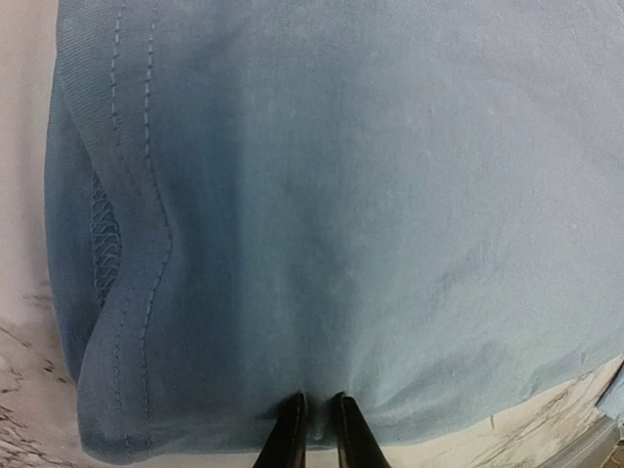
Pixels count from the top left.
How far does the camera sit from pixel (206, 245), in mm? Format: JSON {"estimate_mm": 72}
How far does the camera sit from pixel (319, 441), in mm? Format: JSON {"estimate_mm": 103}
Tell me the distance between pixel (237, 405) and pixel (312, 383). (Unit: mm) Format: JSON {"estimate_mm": 24}
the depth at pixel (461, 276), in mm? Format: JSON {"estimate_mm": 99}
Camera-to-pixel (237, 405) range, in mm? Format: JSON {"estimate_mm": 88}
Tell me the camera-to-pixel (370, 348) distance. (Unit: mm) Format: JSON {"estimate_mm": 96}
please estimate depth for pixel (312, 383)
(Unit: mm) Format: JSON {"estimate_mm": 93}
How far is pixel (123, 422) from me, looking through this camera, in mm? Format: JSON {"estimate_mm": 77}
